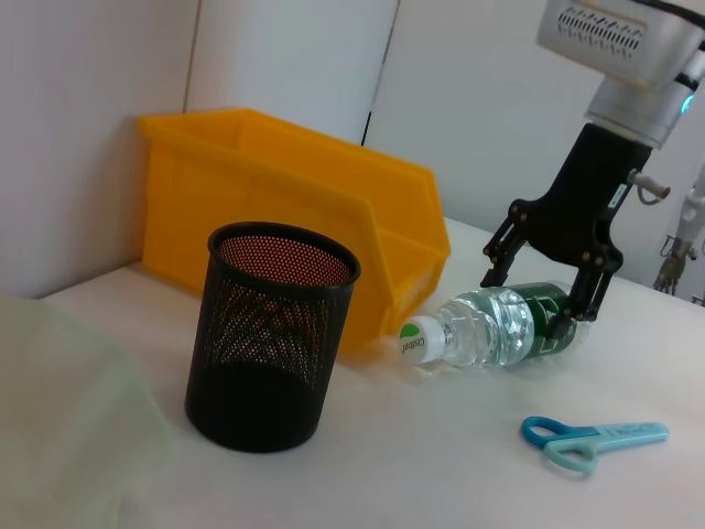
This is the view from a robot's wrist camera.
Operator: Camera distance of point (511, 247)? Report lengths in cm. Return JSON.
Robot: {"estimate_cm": 51.7}
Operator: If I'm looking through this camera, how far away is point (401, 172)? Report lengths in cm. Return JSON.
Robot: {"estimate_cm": 54.2}
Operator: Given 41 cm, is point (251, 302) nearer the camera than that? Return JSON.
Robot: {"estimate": true}
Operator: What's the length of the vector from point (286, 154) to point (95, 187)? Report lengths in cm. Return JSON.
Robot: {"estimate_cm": 17.0}
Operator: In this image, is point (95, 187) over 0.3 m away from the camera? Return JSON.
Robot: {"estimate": true}
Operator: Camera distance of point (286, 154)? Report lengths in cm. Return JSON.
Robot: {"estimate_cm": 58.1}
